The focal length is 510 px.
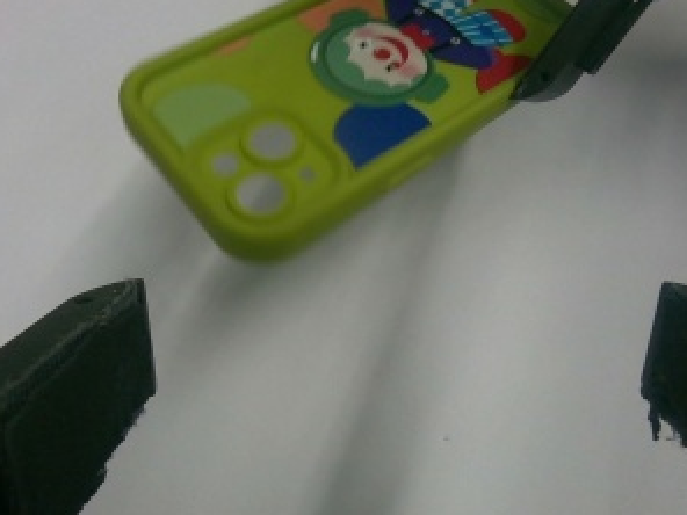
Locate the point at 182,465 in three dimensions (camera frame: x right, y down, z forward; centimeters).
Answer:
(-5.3, 6.8, 16.5)

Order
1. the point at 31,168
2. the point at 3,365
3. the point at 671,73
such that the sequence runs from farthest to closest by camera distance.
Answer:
the point at 671,73, the point at 31,168, the point at 3,365

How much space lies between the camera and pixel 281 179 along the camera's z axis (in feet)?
0.457

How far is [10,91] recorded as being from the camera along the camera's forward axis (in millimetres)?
246

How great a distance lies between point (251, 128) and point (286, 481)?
11.2cm

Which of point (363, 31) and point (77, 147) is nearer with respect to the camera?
point (363, 31)

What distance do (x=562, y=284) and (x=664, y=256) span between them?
52 mm

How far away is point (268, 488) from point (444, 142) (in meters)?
0.123

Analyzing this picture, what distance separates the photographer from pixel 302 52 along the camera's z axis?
0.163 meters

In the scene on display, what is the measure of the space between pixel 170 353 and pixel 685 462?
0.620 ft

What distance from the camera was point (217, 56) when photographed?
16.0cm

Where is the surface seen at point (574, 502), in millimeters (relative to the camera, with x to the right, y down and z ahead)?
(78, 83, 166)

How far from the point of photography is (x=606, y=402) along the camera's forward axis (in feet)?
0.604

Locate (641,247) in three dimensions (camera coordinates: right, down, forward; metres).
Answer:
(0.133, -0.005, 0.221)

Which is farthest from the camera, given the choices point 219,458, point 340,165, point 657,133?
point 657,133

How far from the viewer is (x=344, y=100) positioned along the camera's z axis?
0.506 ft

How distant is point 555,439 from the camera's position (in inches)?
6.94

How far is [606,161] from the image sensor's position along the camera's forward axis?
245mm

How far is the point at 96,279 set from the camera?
19.7 centimetres

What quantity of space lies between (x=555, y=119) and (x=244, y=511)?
0.752 feet

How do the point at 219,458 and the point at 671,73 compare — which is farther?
the point at 671,73

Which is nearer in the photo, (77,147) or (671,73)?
(77,147)

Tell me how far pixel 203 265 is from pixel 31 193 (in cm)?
8.3
